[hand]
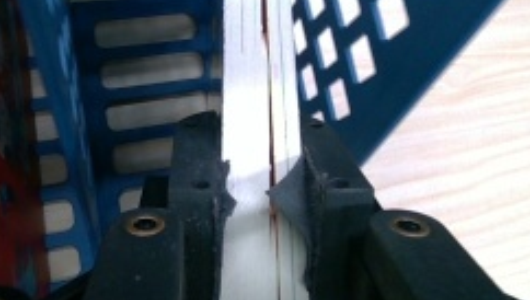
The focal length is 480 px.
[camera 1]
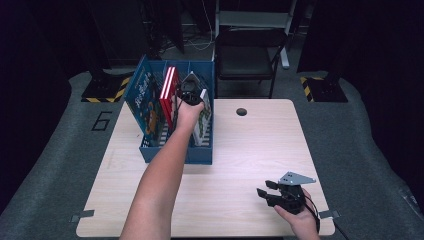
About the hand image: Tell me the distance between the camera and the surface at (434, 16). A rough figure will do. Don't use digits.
Four inches

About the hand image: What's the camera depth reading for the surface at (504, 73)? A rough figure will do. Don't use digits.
Thirteen inches

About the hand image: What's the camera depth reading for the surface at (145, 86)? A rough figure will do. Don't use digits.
Ten inches

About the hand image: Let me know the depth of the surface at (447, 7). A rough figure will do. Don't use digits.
Four inches

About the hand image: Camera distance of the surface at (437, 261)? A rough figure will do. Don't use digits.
Three inches

